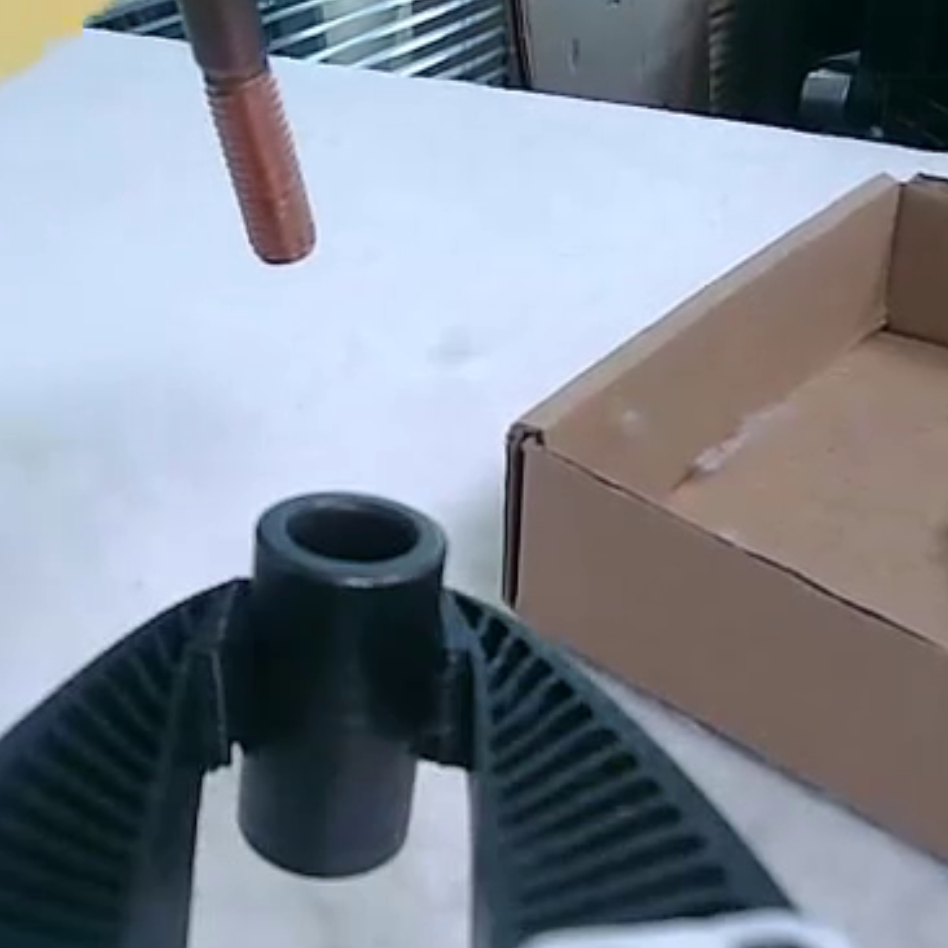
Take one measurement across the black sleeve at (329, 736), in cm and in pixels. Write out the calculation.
Physical span ≈ 4.4 cm
Edge pixels: (314, 877), (356, 493)
Span in the image = sqrt((356 - 314)^2 + (877 - 493)^2) = 386 px
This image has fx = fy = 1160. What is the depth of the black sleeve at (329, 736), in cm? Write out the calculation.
Depth = focal length * physical span / span in the image = 1160 * 4.4 / 386 = 13.2 cm
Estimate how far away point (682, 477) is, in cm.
24.2
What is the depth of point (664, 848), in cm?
9.1
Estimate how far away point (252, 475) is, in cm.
27.2
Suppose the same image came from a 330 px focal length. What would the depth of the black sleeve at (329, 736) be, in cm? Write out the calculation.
Depth = focal length * physical span / span in the image = 330 * 4.4 / 386 = 3.8 cm
